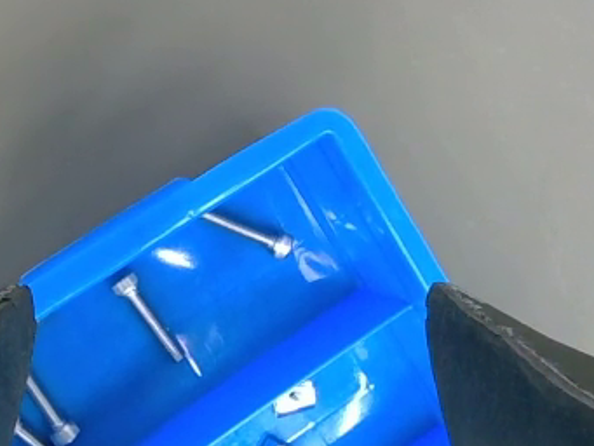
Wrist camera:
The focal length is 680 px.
Need to know how much deeper the spot at pixel (197, 340) is than the spot at pixel (448, 300).
[a] 18.0 cm
[b] 38.4 cm
[c] 81.7 cm
[d] 8.5 cm
Answer:
[a] 18.0 cm
how far away is the spot at pixel (70, 232) from the camera in this shot
[a] 11.0 cm
[b] 18.4 cm
[c] 51.5 cm
[d] 30.8 cm
Answer:
[d] 30.8 cm
Please tell me the depth of the spot at pixel (305, 391) as seen from the camera.
[a] 33.0 cm
[b] 14.0 cm
[c] 21.5 cm
Answer:
[a] 33.0 cm
I'd like the distance from the camera to the spot at pixel (220, 98).
[a] 54.9 cm
[b] 91.8 cm
[c] 19.6 cm
[d] 32.8 cm
Answer:
[d] 32.8 cm
